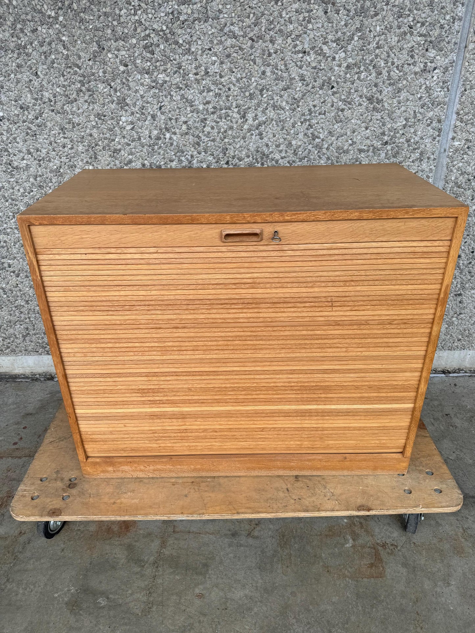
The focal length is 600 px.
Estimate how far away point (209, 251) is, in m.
1.145
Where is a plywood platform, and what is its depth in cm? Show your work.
Pixel: (225, 491)
Edges: (19, 488), (460, 491)
Span in the image = √((460 − 19)² + (491 − 488)²) = 441 px
Actual span ≈ 99.7 cm
Depth = focal length × actual span ÷ span in the image = 600 × 99.7 ÷ 441 = 135.6 cm
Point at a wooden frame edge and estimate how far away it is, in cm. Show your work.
Pixel: (243, 216)
Edges: (21, 219), (462, 213)
Span in the image = √((462 − 21)² + (219 − 213)²) = 441 px
Actual span ≈ 81.3 cm
Depth = focal length × actual span ÷ span in the image = 600 × 81.3 ÷ 441 = 110.6 cm
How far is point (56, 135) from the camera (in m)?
1.571
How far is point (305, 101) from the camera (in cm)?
152.1
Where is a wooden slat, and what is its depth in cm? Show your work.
Pixel: (215, 239)
Edges: (34, 239), (452, 230)
Span in the image = √((452 − 34)² + (239 − 230)²) = 418 px
Actual span ≈ 78.6 cm
Depth = focal length × actual span ÷ span in the image = 600 × 78.6 ÷ 418 = 112.8 cm
